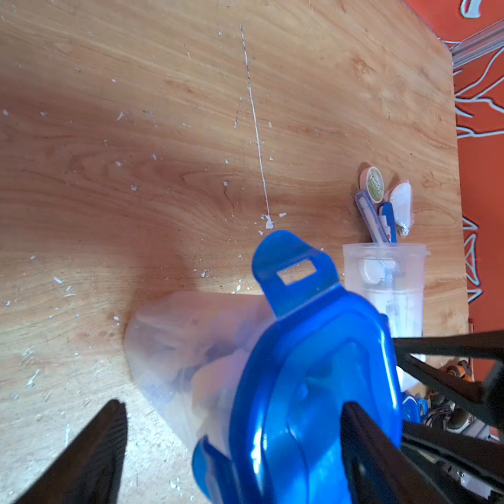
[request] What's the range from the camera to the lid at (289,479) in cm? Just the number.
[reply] 8.9
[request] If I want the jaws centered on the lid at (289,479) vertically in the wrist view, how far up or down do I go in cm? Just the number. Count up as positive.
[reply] -1.1
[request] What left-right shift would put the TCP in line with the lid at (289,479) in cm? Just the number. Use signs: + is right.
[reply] +1.6
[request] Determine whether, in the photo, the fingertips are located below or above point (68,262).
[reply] below
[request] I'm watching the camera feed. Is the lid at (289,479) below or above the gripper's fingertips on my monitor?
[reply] below
